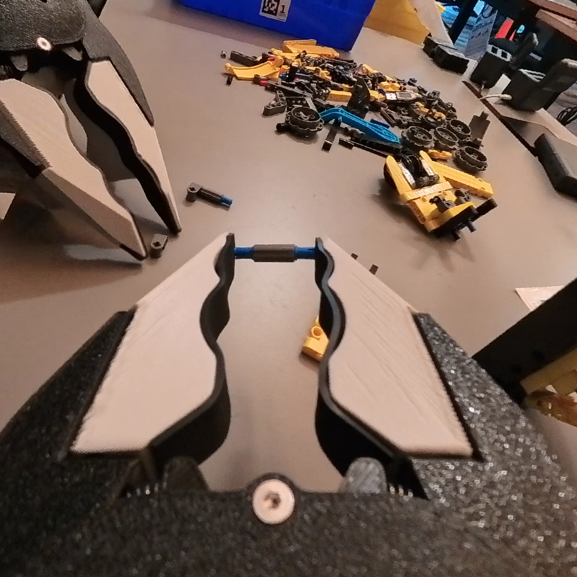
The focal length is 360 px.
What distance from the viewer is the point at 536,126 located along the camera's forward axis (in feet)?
1.97

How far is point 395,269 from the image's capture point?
0.28 meters

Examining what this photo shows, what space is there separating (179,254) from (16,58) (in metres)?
0.12

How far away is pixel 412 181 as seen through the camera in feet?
1.06

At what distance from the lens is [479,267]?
0.31 metres

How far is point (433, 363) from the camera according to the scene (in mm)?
81

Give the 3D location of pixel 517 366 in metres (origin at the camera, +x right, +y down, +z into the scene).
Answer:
(0.129, 0.043, 0.207)

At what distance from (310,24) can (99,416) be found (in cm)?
62.3

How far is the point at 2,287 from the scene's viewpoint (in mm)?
180

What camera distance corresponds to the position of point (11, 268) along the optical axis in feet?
0.61

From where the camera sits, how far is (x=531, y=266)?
0.33 metres

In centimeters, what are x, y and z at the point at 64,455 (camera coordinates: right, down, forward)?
(-3.8, 2.8, 6.2)

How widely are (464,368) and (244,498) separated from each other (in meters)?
0.05

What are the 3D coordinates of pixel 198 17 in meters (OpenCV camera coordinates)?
(-0.122, -0.372, 0.472)

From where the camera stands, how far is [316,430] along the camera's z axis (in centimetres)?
8.9

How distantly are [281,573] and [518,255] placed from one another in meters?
0.37
